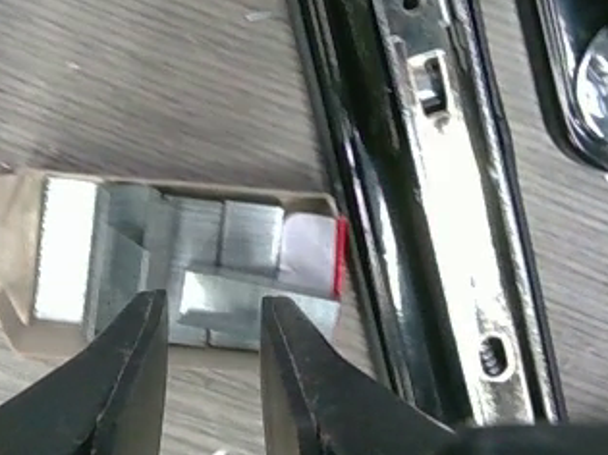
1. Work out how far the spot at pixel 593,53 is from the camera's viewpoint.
0.159 m
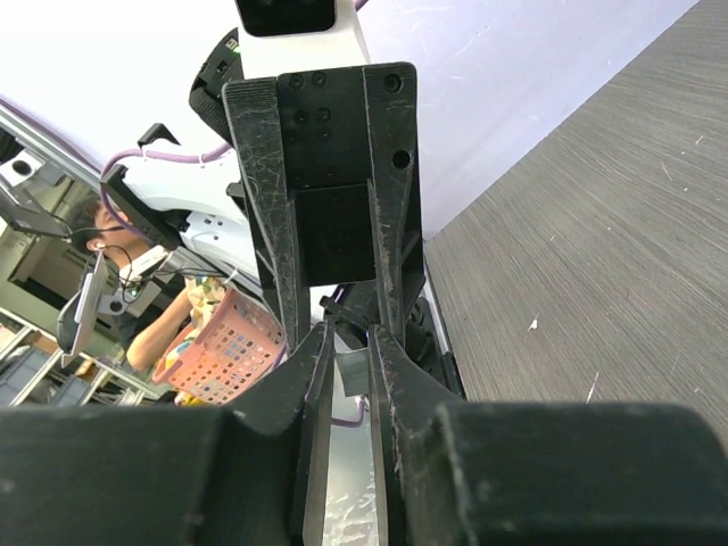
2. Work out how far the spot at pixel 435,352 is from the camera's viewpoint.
0.545 m
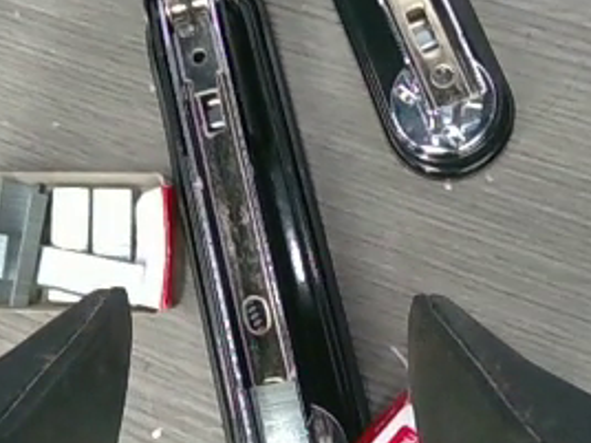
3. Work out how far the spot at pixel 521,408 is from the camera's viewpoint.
0.094 m
